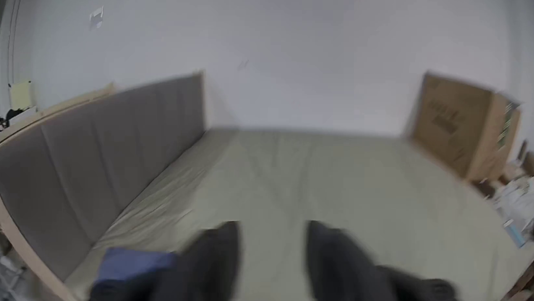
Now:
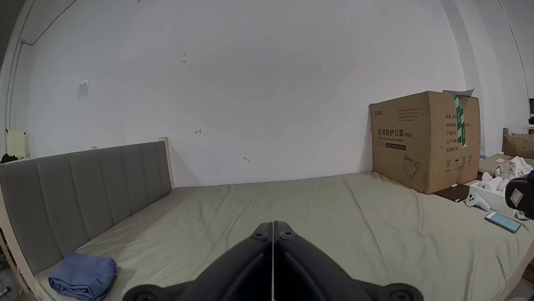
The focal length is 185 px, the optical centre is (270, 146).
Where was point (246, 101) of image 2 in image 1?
[304, 40]
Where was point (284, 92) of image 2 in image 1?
[346, 39]
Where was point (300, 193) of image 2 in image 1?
[355, 152]
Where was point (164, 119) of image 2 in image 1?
[200, 49]
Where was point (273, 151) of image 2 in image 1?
[324, 99]
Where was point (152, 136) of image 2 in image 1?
[185, 68]
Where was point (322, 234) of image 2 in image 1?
[393, 206]
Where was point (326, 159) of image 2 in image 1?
[374, 117]
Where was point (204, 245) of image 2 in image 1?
[281, 213]
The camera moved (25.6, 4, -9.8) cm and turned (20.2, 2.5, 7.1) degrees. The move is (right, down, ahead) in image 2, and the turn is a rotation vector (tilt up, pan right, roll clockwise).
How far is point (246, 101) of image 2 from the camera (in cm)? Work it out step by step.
Same point in image 1: (304, 40)
Lens distortion: too large to triangulate
Estimated depth ≈ 123.6 cm
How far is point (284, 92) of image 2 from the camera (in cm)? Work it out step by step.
Same point in image 1: (346, 39)
Lens distortion: too large to triangulate
Estimated depth ≈ 123.1 cm
